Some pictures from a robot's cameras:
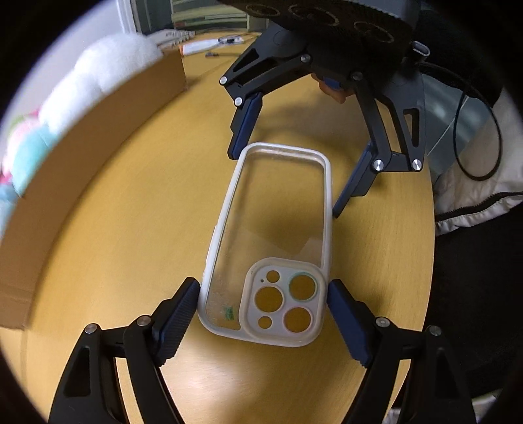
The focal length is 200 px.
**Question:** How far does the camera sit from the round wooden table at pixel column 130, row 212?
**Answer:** 16.9 centimetres

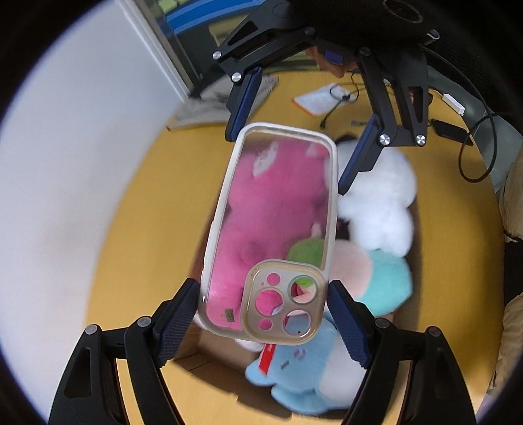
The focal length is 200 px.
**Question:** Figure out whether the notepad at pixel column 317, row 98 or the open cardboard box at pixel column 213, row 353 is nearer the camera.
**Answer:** The open cardboard box

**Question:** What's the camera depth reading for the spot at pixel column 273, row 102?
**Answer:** 57.6 centimetres

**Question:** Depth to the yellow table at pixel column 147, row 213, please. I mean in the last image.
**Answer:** 52.0 centimetres

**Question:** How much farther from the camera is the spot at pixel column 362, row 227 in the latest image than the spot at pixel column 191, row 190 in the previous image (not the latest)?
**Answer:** 6.7 centimetres

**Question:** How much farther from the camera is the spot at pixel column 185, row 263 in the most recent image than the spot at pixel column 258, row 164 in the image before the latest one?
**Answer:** 22.8 centimetres

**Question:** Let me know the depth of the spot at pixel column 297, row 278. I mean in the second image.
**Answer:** 11.0 centimetres

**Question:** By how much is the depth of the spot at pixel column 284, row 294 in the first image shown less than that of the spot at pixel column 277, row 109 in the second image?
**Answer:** 44.2 centimetres

